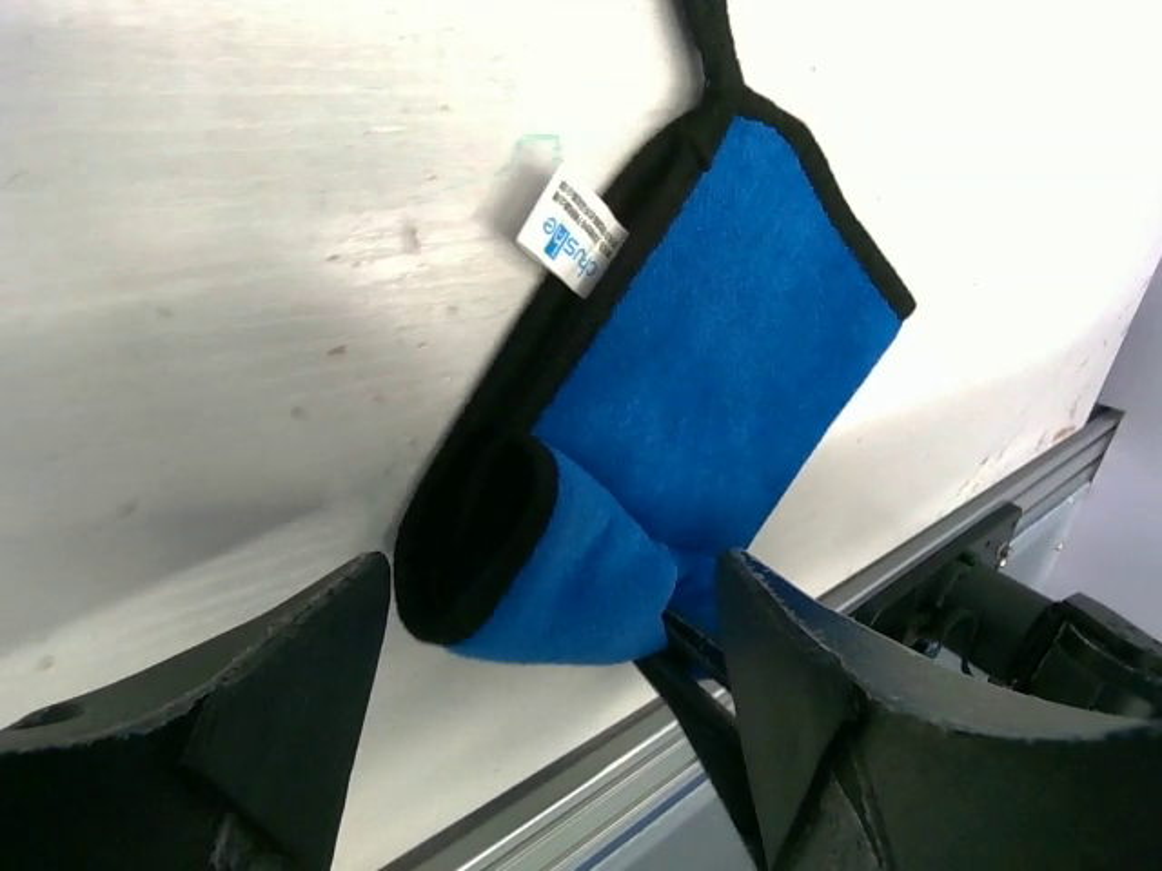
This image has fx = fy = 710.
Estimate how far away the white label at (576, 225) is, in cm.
17.3
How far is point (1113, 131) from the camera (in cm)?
36.2
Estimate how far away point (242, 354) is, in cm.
14.0
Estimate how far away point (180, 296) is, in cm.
12.8
